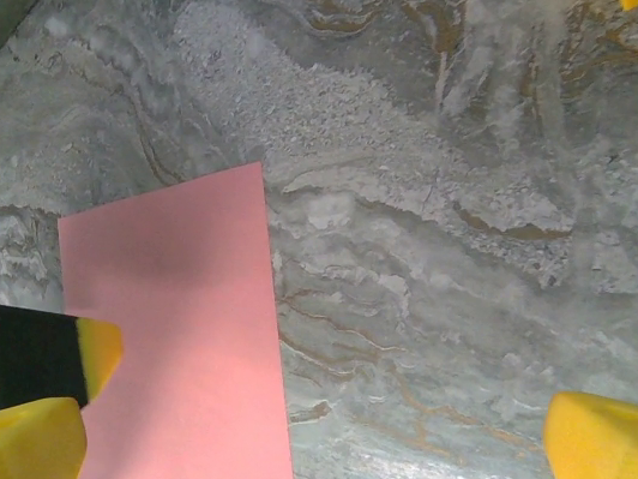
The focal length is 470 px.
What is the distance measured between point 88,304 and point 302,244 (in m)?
0.19

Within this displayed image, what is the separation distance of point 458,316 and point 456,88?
85 mm

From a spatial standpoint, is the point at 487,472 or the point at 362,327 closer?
the point at 487,472

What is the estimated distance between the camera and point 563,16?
0.15 meters

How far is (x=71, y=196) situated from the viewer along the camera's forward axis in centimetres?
32.6

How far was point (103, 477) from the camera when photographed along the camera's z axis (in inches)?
12.16

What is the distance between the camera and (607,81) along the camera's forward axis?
0.15 meters

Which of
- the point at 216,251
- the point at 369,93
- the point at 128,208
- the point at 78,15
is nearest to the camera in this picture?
the point at 369,93

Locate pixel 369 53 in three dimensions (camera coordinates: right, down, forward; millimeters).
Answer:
(21, -77, 194)

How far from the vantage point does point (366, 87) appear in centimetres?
19.5

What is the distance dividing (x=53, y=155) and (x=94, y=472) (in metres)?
0.23

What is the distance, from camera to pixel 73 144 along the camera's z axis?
32.3 cm

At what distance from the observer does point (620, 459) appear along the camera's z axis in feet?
0.24

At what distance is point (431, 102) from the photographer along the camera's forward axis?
0.18 m

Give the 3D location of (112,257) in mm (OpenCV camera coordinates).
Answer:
(-134, 12, 299)

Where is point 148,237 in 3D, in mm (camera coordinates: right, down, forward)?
(-102, -1, 278)

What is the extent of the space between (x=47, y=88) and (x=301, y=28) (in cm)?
23.5

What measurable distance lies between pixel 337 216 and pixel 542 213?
8.1 centimetres

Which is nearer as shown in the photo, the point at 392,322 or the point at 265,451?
the point at 392,322

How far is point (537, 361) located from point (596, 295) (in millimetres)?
29

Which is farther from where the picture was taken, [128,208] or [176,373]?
[128,208]

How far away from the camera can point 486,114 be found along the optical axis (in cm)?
16.8

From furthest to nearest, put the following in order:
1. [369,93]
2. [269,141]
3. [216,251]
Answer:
1. [216,251]
2. [269,141]
3. [369,93]
